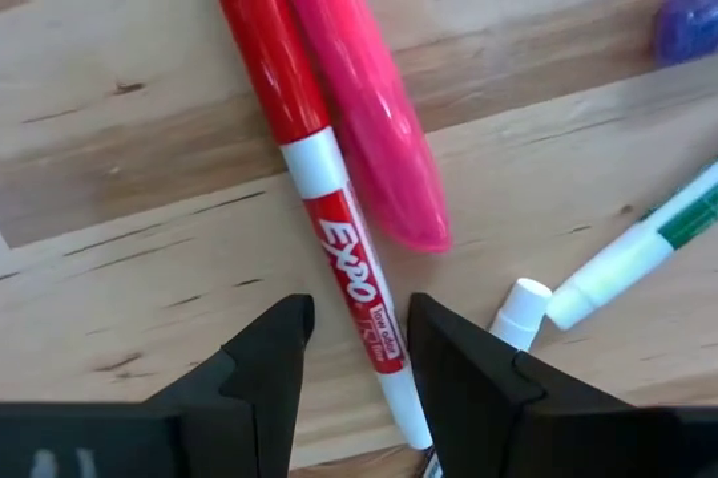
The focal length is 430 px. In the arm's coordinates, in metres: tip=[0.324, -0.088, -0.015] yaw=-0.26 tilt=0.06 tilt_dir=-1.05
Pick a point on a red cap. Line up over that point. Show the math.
Red cap: at (301, 125)
Going straight down, the gripper lands at: (360, 317)
Error right in the image ≈ -0.013 m
Error up in the image ≈ 0.049 m
Image right, in the arm's axes = (cos(yaw), sin(yaw)) = (cos(-0.26), sin(-0.26)) = (0.966, -0.257)
Image up, in the arm's axes = (-sin(yaw), cos(yaw)) = (0.257, 0.966)
Move = error right · image right + error up · image up = -0.013 · (0.966, -0.257) + 0.049 · (0.257, 0.966) = (0.000, 0.051) m
Target = tip + move = (0.324, -0.088) + (0.000, 0.051) = (0.324, -0.037) m
Length of the move = √(0.000² + 0.051²) = 0.051 m
Lined up already (within 0.02 m)? 0.051 ≥ 0.02, so no
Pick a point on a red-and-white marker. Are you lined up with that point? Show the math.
Red-and-white marker: at (313, 152)
Going straight down, the gripper lands at: (360, 317)
Error right in the image ≈ -0.011 m
Error up in the image ≈ 0.045 m
Image right, in the arm's axes = (cos(yaw), sin(yaw)) = (cos(-0.26), sin(-0.26)) = (0.966, -0.257)
Image up, in the arm's axes = (-sin(yaw), cos(yaw)) = (0.257, 0.966)
Move = error right · image right + error up · image up = -0.011 · (0.966, -0.257) + 0.045 · (0.257, 0.966) = (0.001, 0.046) m
Target = tip + move = (0.324, -0.088) + (0.001, 0.046) = (0.325, -0.042) m
Length of the move = √(0.001² + 0.046²) = 0.046 m
Lined up (within 0.02 m)? 0.046 ≥ 0.02, so no
